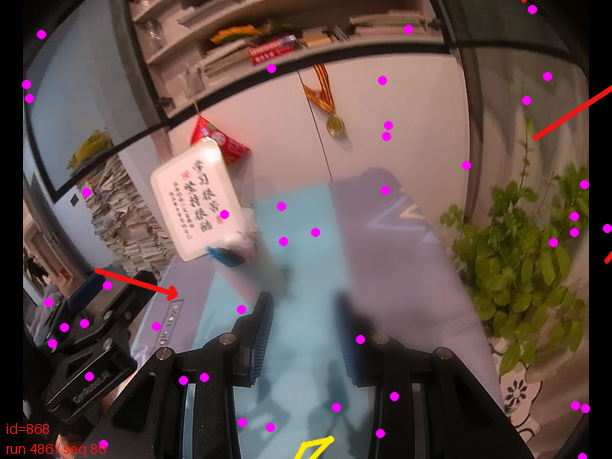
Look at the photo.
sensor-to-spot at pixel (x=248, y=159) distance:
27 inches
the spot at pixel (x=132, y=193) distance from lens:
33 inches
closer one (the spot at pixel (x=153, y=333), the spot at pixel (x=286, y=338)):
The spot at pixel (x=286, y=338)
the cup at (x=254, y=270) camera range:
11 inches
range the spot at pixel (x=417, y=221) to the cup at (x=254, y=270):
11 inches
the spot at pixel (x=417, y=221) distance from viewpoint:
14 inches
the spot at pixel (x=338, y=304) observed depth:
4 inches
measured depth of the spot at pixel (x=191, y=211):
17 inches
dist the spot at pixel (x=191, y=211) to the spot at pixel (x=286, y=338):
14 inches
